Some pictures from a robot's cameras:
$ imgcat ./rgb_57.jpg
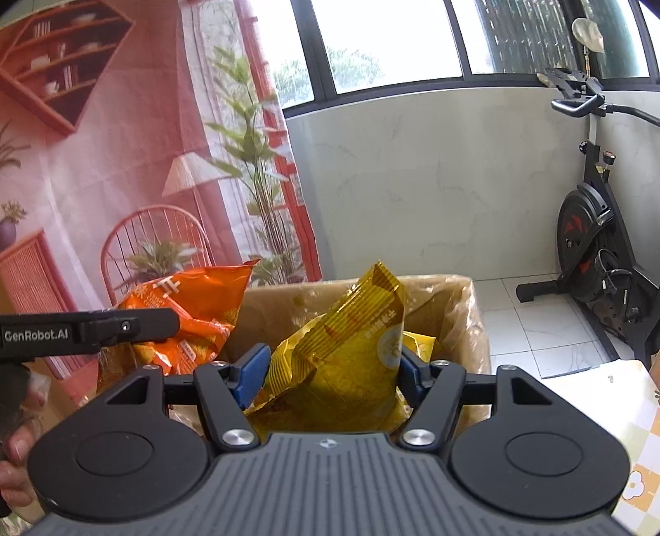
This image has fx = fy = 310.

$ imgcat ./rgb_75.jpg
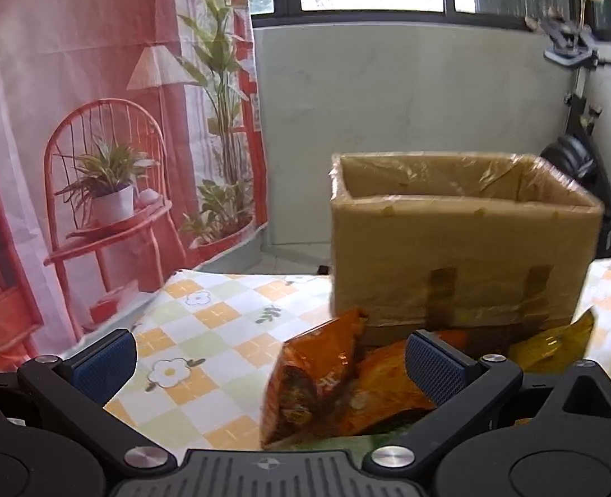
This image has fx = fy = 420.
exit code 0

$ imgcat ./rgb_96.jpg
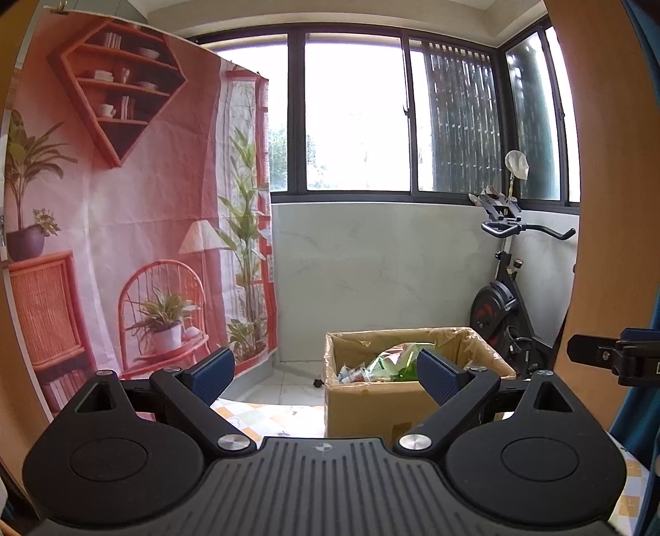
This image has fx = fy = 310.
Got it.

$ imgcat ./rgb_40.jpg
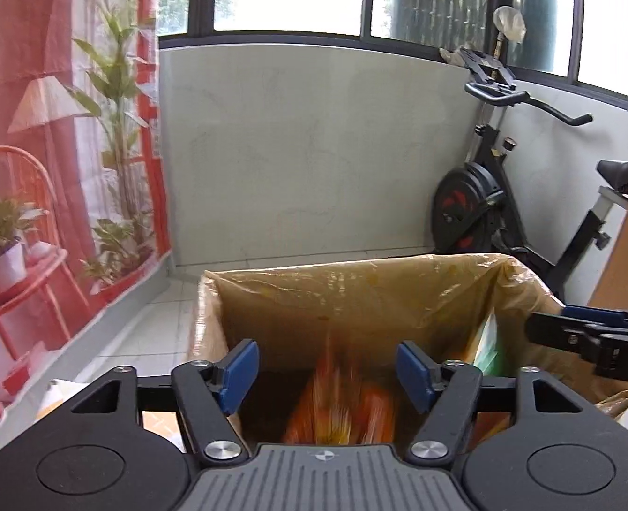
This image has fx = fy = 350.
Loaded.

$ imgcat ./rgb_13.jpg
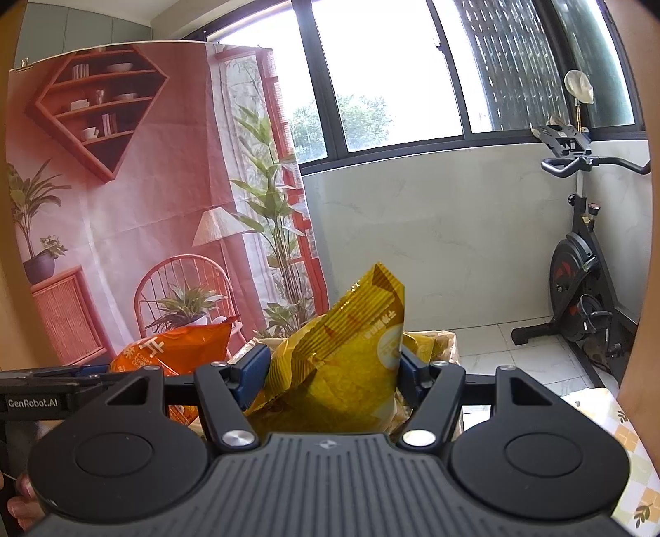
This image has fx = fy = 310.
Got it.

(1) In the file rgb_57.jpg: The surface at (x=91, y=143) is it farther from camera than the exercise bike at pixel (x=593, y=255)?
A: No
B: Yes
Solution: A: No
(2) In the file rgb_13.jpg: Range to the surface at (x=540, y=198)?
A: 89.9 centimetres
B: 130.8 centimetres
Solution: B: 130.8 centimetres
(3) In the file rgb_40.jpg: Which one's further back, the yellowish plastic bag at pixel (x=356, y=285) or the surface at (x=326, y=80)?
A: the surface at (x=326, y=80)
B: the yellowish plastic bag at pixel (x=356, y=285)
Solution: A: the surface at (x=326, y=80)
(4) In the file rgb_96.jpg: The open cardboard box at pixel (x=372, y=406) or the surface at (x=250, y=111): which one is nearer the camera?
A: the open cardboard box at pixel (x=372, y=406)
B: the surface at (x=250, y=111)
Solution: A: the open cardboard box at pixel (x=372, y=406)
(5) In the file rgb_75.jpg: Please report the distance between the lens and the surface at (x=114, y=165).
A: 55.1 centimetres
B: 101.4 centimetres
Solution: B: 101.4 centimetres
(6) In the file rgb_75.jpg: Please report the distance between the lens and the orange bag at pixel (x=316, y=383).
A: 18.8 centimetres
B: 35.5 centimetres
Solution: B: 35.5 centimetres
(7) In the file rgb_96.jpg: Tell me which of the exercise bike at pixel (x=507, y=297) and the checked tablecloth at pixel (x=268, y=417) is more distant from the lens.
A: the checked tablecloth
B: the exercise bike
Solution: B: the exercise bike
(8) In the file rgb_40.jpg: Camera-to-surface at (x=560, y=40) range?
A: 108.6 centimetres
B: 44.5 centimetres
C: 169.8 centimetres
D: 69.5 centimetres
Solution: A: 108.6 centimetres
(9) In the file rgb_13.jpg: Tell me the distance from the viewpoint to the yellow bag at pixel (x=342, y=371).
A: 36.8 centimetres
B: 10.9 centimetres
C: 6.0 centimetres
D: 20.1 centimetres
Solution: B: 10.9 centimetres
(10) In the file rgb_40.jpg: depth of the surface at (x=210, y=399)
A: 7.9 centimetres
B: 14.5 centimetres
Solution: A: 7.9 centimetres
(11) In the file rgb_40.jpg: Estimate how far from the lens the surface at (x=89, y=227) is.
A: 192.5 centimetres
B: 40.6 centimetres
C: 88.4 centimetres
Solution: C: 88.4 centimetres
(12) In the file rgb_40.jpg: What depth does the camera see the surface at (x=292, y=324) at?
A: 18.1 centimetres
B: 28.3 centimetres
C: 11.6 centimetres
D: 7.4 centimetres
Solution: B: 28.3 centimetres
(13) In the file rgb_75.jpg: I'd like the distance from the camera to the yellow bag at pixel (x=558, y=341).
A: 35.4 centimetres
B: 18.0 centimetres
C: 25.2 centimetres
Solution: A: 35.4 centimetres
